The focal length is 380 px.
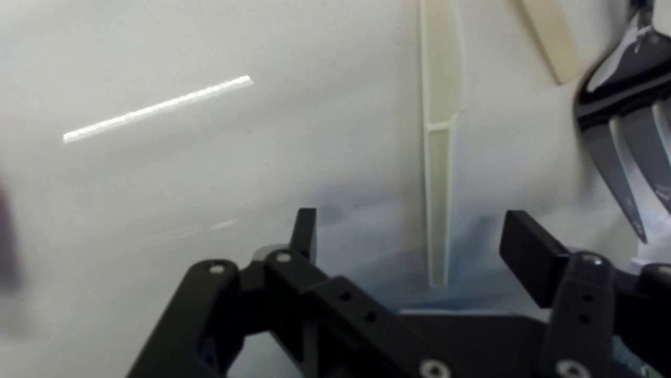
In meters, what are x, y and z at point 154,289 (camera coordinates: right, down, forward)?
(-0.094, 0.050, 0.196)

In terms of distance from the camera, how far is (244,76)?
0.151 m

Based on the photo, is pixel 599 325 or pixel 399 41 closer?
pixel 599 325

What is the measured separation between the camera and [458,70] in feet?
0.499

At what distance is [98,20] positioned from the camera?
0.141 metres

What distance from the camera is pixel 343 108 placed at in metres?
0.157

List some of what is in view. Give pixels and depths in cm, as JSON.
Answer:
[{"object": "thin whitish plastic strip", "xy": [441, 105], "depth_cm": 15.8}]

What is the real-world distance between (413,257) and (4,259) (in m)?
0.198

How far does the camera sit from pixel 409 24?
14.4 cm

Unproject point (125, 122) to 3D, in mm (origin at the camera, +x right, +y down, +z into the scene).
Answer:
(-87, -28, 158)

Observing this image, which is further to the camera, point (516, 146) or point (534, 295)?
point (516, 146)

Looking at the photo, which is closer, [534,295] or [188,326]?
[188,326]

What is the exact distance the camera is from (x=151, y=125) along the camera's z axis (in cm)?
15.8

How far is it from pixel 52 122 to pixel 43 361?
14.6 centimetres

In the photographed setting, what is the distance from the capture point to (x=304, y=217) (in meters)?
0.149

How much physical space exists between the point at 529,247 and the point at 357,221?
74 mm

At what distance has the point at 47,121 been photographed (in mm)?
157

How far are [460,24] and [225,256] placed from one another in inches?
5.71
